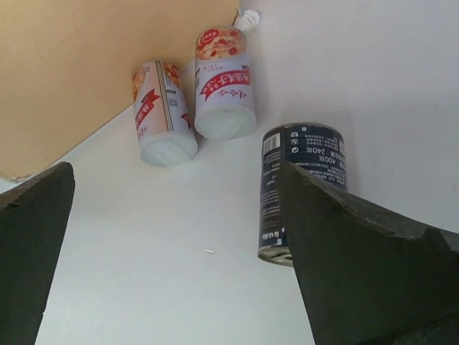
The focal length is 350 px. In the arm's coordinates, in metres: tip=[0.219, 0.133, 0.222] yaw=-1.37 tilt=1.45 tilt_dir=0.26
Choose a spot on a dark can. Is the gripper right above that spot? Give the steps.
Dark can: pixel (311, 145)
Going straight down, the gripper lands at: (260, 246)
Error right in the picture ≈ 0.054 m
Error up in the picture ≈ 0.074 m
Picture right, in the arm's axes = (cos(yaw), sin(yaw)) = (cos(-1.37), sin(-1.37)) = (0.199, -0.980)
Picture up, in the arm's axes = (-sin(yaw), cos(yaw)) = (0.980, 0.199)
Move = error right × picture right + error up × picture up = 0.054 × (0.199, -0.980) + 0.074 × (0.980, 0.199) = (0.083, -0.038) m
Target = tip + move = (0.219, 0.133) + (0.083, -0.038) = (0.302, 0.095) m
Distance to move = √(0.083² + (-0.038)²) = 0.091 m
Lined up (within 0.02 m)? 0.091 ≥ 0.02, so no
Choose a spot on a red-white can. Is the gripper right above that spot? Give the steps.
Red-white can: pixel (224, 89)
Going straight down, the gripper lands at: (260, 246)
Error right in the picture ≈ -0.018 m
Error up in the picture ≈ 0.161 m
Picture right, in the arm's axes = (cos(yaw), sin(yaw)) = (cos(-1.37), sin(-1.37)) = (0.199, -0.980)
Picture up, in the arm's axes = (-sin(yaw), cos(yaw)) = (0.980, 0.199)
Move = error right × picture right + error up × picture up = -0.018 × (0.199, -0.980) + 0.161 × (0.980, 0.199) = (0.154, 0.050) m
Target = tip + move = (0.219, 0.133) + (0.154, 0.050) = (0.373, 0.183) m
Distance to move = √(0.154² + 0.050²) = 0.162 m
Lined up (within 0.02 m)? 0.162 ≥ 0.02, so no
